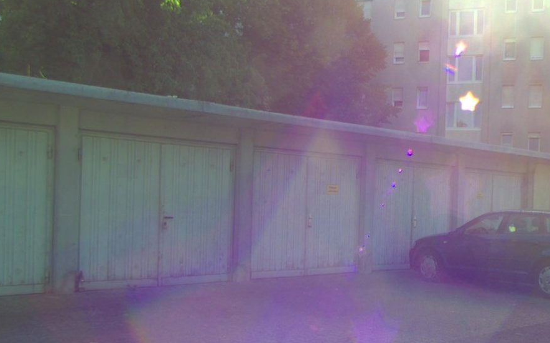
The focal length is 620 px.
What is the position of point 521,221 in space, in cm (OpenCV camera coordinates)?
(432, 83, 1032)

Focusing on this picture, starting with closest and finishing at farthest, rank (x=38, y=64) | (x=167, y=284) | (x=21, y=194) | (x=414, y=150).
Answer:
(x=21, y=194) → (x=167, y=284) → (x=414, y=150) → (x=38, y=64)

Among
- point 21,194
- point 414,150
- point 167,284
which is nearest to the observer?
point 21,194

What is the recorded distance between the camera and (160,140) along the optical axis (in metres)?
10.1

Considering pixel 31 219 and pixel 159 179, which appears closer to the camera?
pixel 31 219

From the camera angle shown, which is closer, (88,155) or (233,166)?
(88,155)

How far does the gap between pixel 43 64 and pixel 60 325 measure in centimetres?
1301

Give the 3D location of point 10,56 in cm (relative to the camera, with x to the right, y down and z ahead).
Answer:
(-688, -289, 1794)

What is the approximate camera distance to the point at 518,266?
32.4 feet

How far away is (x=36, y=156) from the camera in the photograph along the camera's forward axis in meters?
9.17

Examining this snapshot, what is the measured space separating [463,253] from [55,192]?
6705 millimetres

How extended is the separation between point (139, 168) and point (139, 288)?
1752mm

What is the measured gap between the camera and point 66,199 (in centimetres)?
918

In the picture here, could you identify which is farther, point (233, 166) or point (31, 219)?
point (233, 166)

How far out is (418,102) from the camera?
36.7 m

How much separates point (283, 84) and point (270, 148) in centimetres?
1748

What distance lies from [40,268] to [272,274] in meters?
3.78

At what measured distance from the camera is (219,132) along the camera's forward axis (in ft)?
34.6

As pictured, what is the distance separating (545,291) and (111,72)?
17965 millimetres

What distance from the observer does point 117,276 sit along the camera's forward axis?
967cm

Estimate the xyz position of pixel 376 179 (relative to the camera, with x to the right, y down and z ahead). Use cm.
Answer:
(207, 16, 1243)

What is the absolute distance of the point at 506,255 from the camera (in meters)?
10.0

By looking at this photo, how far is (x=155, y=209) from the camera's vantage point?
1004 cm
